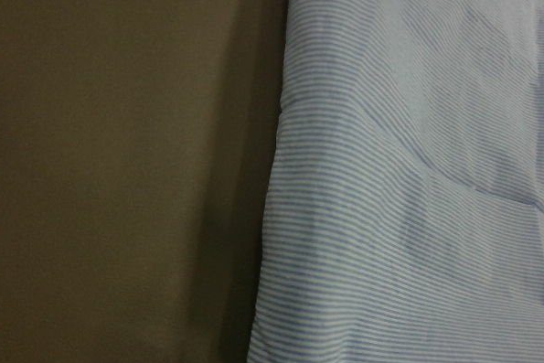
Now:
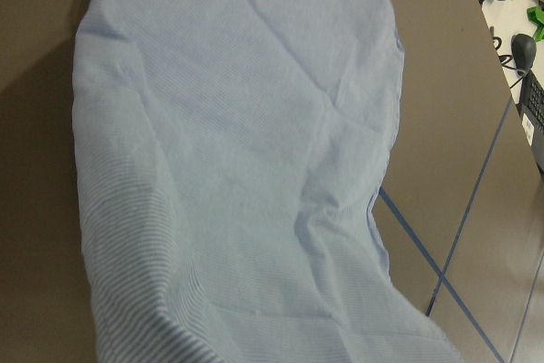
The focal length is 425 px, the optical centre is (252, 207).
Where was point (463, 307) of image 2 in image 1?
out of view
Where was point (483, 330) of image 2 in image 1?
out of view
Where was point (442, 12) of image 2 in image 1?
out of view
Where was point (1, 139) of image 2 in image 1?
[217, 276]
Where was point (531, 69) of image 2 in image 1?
out of view
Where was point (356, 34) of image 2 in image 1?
out of view
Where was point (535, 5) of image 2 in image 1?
out of view
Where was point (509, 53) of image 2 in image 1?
out of view
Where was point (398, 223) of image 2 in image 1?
out of view
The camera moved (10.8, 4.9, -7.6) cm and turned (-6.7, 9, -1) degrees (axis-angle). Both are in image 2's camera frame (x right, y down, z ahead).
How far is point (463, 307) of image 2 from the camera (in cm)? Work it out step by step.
Match in image 1: out of view, so can't triangulate
Estimated depth ≈ 70.7 cm
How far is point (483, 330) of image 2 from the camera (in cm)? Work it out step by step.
Match in image 1: out of view, so can't triangulate
Estimated depth ≈ 77.2 cm
